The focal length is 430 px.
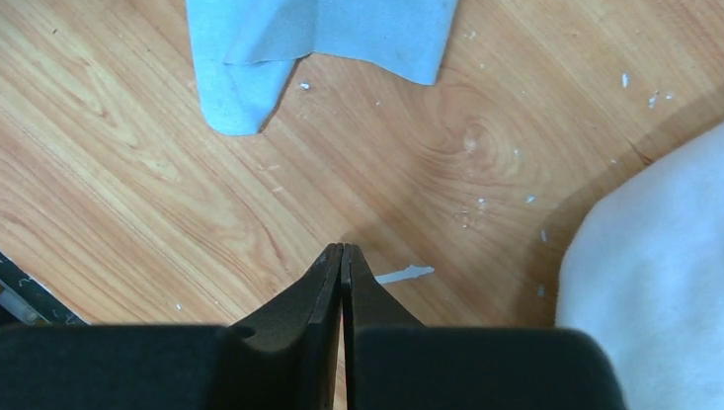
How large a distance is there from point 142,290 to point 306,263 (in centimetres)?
7.0

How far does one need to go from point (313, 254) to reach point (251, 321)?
0.075 metres

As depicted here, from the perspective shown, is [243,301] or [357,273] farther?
[243,301]

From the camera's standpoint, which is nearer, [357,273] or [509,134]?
[357,273]

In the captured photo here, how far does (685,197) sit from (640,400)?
0.055 m

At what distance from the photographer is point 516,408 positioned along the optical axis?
1.18 inches

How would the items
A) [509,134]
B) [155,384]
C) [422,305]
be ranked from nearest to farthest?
[155,384]
[509,134]
[422,305]

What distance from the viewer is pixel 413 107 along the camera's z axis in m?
0.138

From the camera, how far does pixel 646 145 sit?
134 millimetres

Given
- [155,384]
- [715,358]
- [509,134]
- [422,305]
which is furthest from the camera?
[422,305]

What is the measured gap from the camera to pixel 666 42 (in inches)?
4.90

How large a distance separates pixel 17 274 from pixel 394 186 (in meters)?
0.172

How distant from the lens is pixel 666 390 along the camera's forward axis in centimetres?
10.8

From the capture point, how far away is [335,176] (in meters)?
0.148

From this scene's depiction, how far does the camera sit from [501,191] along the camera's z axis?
0.469ft

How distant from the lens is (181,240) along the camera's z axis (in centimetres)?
16.2

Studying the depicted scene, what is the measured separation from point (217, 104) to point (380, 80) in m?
0.056

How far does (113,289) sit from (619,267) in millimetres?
183

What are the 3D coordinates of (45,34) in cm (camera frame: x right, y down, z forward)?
(-11.0, -5.9, 14.4)

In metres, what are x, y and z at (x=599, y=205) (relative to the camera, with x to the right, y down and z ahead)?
(0.074, 0.000, 0.132)

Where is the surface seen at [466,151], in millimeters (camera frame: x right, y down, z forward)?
(35, -18, 140)

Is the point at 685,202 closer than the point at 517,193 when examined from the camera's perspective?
Yes

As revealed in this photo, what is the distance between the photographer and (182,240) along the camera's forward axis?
6.38 inches
